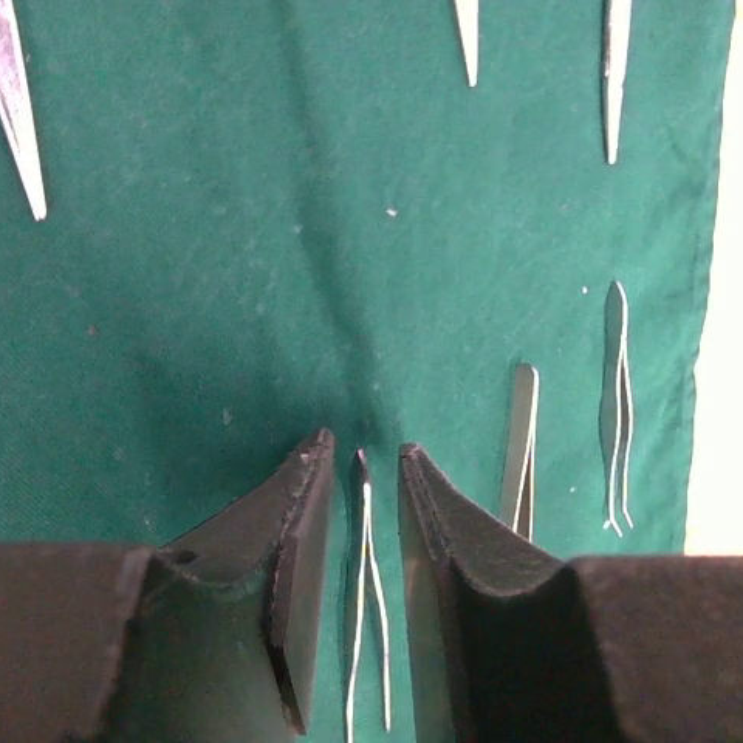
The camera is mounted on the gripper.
- If we only count the gripper's forward direction, how far is the green cloth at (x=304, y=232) from the fingertips? No need to be exact.
- It's 0.03 metres.
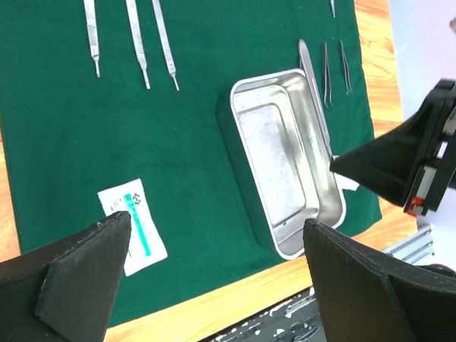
- If we only count the gripper's forward direction, how far is the tray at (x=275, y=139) from the fingertips? No need to be exact.
- It's 0.26 metres.
